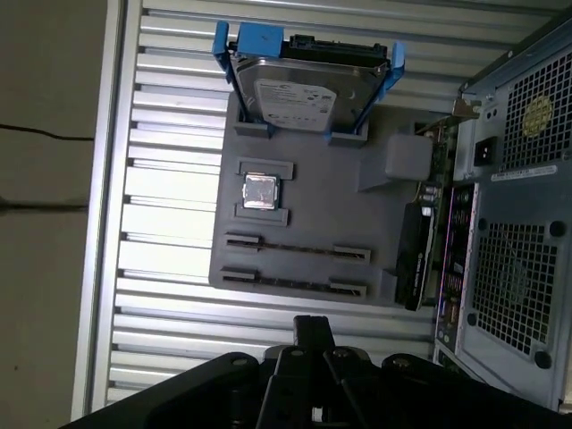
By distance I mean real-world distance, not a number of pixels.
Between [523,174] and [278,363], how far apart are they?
0.790 ft

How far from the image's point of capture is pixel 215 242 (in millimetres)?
364

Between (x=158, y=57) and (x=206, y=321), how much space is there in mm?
283

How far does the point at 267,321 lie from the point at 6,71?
135.1cm

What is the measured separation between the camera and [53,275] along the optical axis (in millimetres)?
1161

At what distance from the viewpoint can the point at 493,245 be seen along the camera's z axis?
0.923 ft

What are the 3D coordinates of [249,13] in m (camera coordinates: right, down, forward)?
(-0.039, -0.216, 0.370)

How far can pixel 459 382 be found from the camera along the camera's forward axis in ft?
0.308

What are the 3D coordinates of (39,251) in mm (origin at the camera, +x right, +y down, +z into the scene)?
(-820, 111, 1161)

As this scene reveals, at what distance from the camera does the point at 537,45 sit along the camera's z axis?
10.09 inches

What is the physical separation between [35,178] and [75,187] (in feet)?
0.466

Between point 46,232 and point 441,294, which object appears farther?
point 46,232

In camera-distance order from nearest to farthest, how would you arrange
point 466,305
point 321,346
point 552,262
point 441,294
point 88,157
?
point 321,346 < point 552,262 < point 466,305 < point 441,294 < point 88,157

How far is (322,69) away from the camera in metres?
0.221

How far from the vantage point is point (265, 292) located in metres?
0.365

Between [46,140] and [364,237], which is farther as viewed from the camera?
[46,140]

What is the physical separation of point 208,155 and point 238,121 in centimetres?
6.1

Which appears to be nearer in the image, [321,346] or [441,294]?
[321,346]

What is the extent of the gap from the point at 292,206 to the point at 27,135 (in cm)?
120.9

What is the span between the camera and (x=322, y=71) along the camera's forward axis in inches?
8.74

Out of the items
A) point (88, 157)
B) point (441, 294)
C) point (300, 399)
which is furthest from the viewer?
point (88, 157)

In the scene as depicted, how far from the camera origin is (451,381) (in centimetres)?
9.5

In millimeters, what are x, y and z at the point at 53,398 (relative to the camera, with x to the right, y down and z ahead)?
(-791, 611, 1184)
